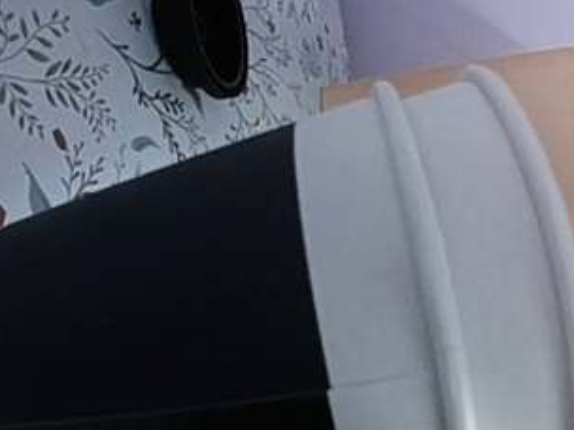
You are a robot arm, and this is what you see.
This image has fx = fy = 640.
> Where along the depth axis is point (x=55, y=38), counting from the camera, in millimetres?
250 millimetres
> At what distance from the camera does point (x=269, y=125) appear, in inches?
18.0 inches
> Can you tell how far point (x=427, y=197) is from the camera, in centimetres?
8.0 centimetres
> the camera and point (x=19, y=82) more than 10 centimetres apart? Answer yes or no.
yes
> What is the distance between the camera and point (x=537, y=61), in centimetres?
50.6 centimetres
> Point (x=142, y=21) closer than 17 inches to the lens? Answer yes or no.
yes
